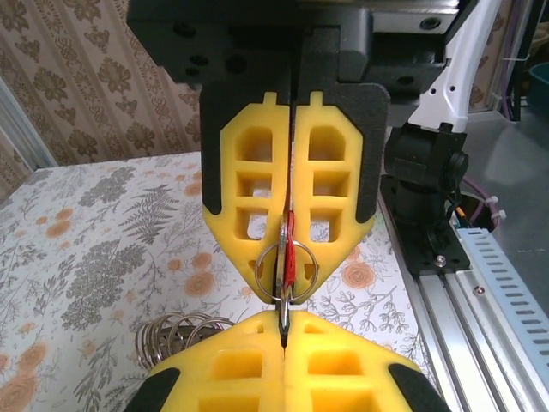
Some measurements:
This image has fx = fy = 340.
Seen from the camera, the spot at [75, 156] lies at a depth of 31.2 in.
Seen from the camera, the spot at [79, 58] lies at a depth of 25.3 in.
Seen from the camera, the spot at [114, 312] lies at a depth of 16.4 in.
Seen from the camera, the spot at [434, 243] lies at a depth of 16.4 in.
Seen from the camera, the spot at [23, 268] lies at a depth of 19.7 in.
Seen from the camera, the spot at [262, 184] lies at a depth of 4.2 in.
